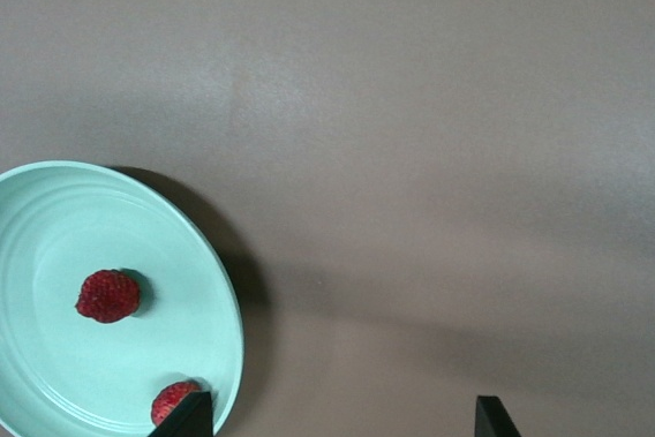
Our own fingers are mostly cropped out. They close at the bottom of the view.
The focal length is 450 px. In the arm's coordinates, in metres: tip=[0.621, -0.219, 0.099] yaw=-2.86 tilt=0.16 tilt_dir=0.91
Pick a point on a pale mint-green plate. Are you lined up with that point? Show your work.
Pale mint-green plate: pixel (69, 219)
Going straight down, the gripper lands at: (377, 325)
Gap right in the image ≈ -0.190 m
Gap up in the image ≈ 0.064 m
Image right, in the arm's axes = (cos(yaw), sin(yaw)) = (cos(-2.86), sin(-2.86)) = (-0.961, -0.278)
Image up, in the arm's axes = (-sin(yaw), cos(yaw)) = (0.278, -0.961)
Move = gap right × image right + gap up × image up = -0.190 × (-0.961, -0.278) + 0.064 × (0.278, -0.961) = (0.200, -0.009) m
Target = tip + move = (0.621, -0.219) + (0.200, -0.009) = (0.821, -0.228) m
Length of the move = √(0.200² + (-0.009)²) = 0.200 m
Lined up (within 0.02 m)? 0.200 ≥ 0.02, so no
